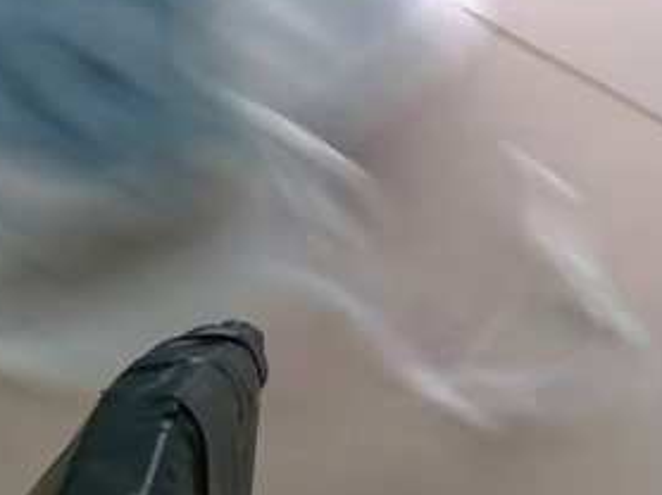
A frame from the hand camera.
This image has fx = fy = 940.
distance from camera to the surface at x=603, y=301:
0.19 m
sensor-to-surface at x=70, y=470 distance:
0.07 m
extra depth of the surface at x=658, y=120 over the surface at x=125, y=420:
0.17 m
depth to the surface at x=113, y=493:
0.06 m
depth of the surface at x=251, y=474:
0.09 m
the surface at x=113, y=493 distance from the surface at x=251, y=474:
0.03 m
